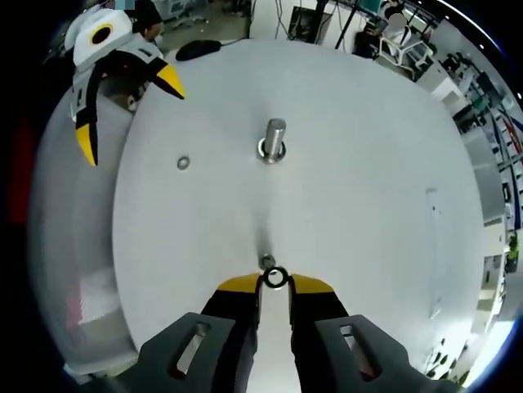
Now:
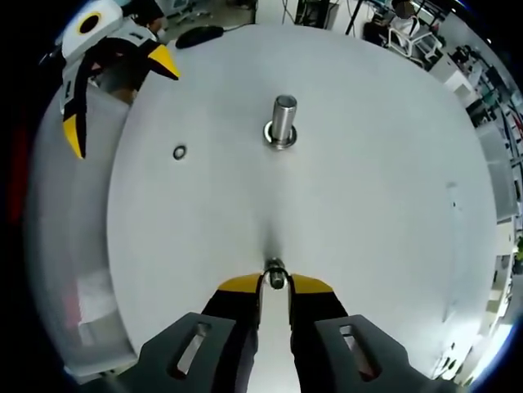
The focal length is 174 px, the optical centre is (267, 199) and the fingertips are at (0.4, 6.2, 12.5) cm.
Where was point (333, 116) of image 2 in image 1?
[320, 131]
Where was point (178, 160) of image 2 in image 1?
[181, 170]
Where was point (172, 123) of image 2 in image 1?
[174, 135]
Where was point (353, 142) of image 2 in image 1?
[337, 154]
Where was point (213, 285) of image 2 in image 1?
[212, 285]
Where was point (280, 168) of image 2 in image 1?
[272, 179]
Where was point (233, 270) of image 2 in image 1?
[231, 271]
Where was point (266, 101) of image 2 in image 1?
[260, 117]
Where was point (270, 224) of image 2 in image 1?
[264, 229]
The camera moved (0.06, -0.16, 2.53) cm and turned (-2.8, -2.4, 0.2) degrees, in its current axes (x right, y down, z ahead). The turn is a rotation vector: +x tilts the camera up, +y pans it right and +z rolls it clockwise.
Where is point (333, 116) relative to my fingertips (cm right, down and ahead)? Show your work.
In image 1: (320, 131)
Lens distortion: too large to triangulate
Estimated depth ≈ 20.4 cm
Right of the camera ≈ 9.0 cm
Down from the camera ≈ -11.2 cm
From the fingertips = (right, down, depth) - fingertips = (9.0, -11.2, 20.4) - (0.4, 6.2, 12.5) = (8.6, -17.4, 7.9) cm
If I closed now, would that point be between the fingertips? no
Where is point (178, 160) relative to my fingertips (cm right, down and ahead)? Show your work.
In image 1: (181, 170)
Lens distortion: too large to triangulate
Estimated depth ≈ 18.5 cm
Right of the camera ≈ -10.7 cm
Down from the camera ≈ -4.7 cm
From the fingertips = (right, down, depth) - fingertips = (-10.7, -4.7, 18.5) - (0.4, 6.2, 12.5) = (-11.1, -10.9, 6.0) cm
If I closed now, would that point be between the fingertips? no
